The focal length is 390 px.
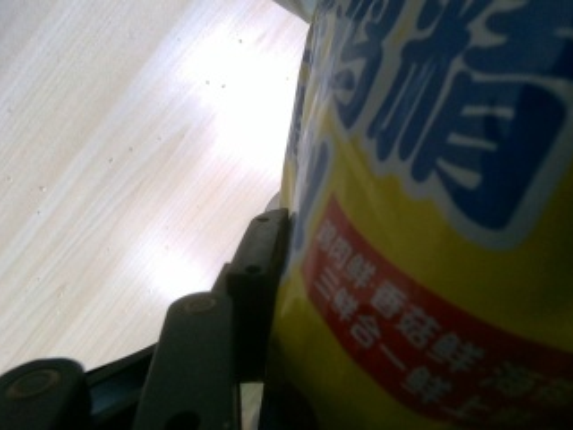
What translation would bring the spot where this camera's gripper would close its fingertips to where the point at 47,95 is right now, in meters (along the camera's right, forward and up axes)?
(-0.118, 0.059, 0.056)

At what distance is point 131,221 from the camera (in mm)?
265

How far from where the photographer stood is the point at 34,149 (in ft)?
0.597

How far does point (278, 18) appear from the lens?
240 millimetres

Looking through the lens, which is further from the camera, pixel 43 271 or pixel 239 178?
pixel 239 178

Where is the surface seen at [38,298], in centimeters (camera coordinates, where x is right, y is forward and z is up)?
(-14.9, 24.7, -5.0)

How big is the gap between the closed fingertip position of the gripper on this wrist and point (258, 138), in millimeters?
219

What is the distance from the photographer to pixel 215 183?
312mm

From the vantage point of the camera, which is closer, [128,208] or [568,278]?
[568,278]

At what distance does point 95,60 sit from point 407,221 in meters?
0.170

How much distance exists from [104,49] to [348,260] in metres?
0.162

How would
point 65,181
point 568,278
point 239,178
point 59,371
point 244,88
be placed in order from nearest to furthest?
point 568,278 < point 59,371 < point 65,181 < point 244,88 < point 239,178

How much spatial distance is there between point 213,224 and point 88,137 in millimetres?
167

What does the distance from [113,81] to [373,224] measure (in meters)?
0.171

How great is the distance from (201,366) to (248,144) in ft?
0.844

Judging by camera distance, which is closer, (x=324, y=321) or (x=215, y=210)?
(x=324, y=321)

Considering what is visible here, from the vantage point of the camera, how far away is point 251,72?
10.02 inches

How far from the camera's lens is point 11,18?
0.144 meters

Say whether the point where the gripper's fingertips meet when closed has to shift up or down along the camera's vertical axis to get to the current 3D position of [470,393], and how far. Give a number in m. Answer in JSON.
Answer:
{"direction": "down", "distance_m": 0.019}

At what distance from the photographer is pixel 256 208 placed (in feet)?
1.297

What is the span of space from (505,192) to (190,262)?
1.138 feet

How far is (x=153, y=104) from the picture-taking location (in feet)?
0.703

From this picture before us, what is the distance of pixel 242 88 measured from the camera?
0.851ft

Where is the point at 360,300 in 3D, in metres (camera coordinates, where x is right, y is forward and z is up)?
(0.012, 0.061, -0.013)

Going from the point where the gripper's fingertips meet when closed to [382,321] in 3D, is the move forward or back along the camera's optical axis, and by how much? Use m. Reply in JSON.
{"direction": "back", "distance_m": 0.053}

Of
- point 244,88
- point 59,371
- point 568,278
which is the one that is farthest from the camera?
point 244,88

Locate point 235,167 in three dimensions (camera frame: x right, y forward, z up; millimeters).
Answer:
(-40, 318, 38)
